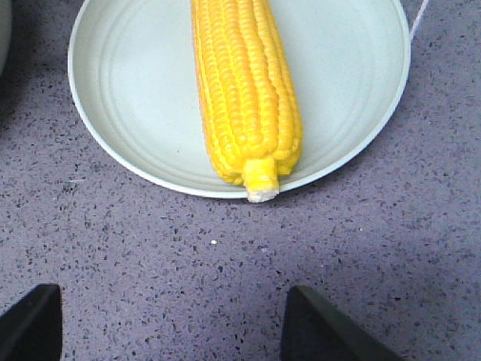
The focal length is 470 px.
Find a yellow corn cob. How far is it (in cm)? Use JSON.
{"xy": [253, 130], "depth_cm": 22.0}
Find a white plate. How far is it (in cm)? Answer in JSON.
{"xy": [344, 35], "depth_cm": 28.6}
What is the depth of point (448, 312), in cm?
23.4
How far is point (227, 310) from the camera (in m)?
0.244
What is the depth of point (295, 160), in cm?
23.5
